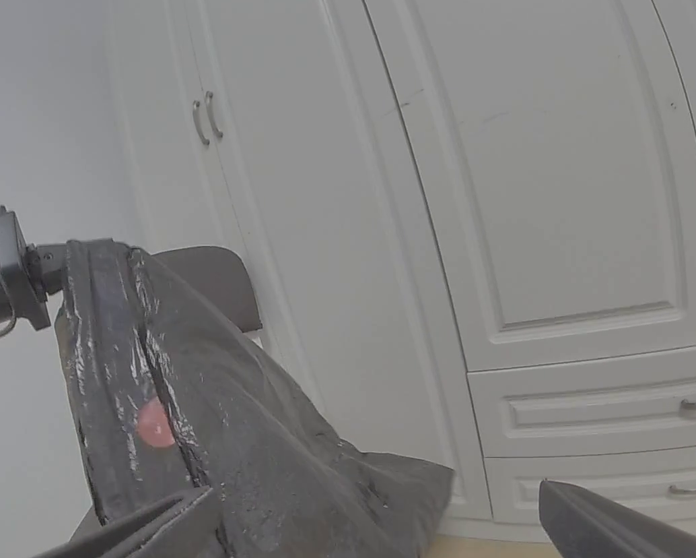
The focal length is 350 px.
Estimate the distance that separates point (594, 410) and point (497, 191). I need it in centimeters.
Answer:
About 37.6 centimeters
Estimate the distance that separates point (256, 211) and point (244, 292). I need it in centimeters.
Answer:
About 16.6 centimeters
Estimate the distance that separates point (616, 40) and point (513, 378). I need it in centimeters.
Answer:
About 51.9 centimeters
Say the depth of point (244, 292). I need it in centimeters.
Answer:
About 70.4 centimeters
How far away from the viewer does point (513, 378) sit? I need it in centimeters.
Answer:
About 51.1 centimeters
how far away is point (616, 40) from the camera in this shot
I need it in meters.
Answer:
About 0.336 meters
